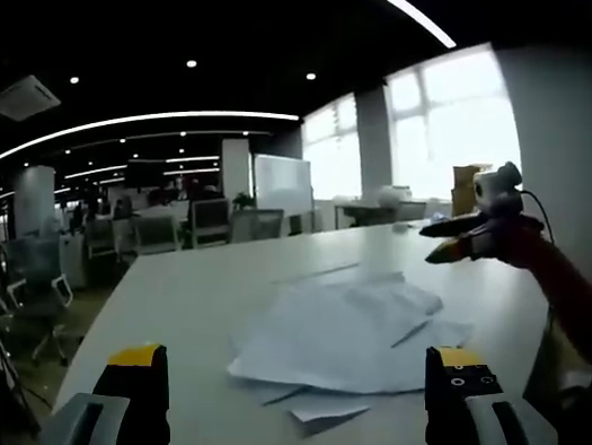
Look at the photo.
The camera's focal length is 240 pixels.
the spot at (412, 93) camera depth (centimetres): 247
z offset the spot at (300, 76) from the spot at (343, 377) (centimetres): 301
depth of the spot at (199, 393) (centimetres): 21
which nearer the spot at (385, 153) vs the spot at (473, 343): spot at (473, 343)
depth of the spot at (352, 179) (centimetres): 377
range the spot at (199, 393) to the spot at (385, 153) (centimetres): 333
distance the spot at (352, 179) to the spot at (300, 76) (centimetres): 188
